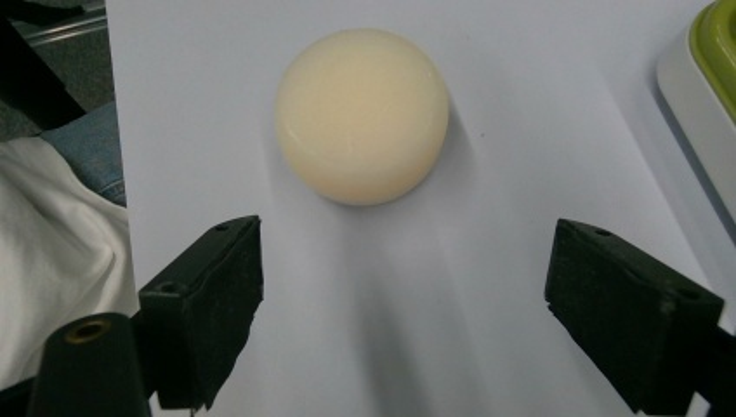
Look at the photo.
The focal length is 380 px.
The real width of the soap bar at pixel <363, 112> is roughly 6.2 cm.
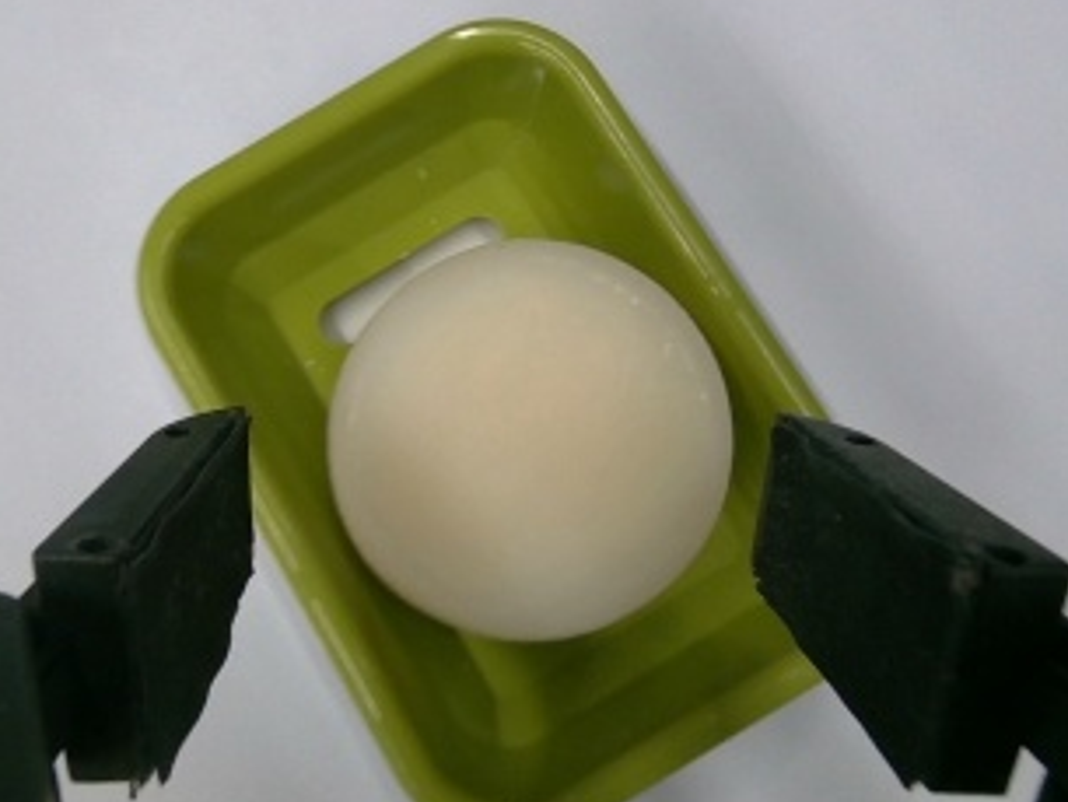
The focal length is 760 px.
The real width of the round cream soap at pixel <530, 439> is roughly 6.4 cm.
